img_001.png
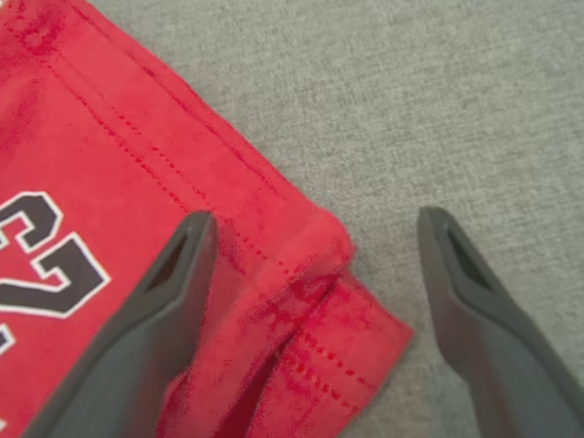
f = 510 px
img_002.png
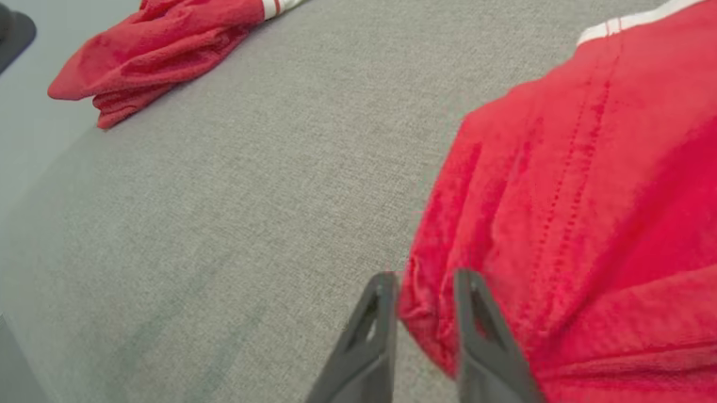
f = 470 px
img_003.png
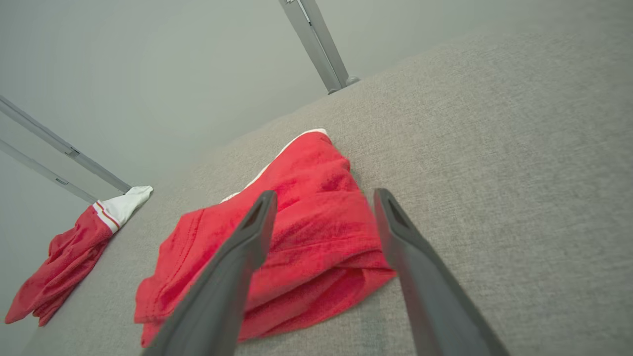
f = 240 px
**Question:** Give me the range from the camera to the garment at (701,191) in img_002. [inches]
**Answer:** 3.9 in

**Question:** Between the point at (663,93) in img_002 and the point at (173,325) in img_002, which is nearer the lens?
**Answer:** the point at (663,93) in img_002

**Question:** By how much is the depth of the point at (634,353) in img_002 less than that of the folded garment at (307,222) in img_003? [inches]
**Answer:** 2.1 in

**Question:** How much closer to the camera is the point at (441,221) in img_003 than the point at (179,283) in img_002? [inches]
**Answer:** 4.0 in

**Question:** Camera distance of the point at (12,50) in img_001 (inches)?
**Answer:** 5.8 in

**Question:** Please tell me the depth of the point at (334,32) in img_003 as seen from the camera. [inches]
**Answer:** 23.8 in

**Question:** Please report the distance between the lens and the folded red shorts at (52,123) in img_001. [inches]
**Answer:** 5.5 in

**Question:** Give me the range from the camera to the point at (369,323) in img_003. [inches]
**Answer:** 5.6 in

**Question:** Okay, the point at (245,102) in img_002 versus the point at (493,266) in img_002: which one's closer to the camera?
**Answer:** the point at (493,266) in img_002

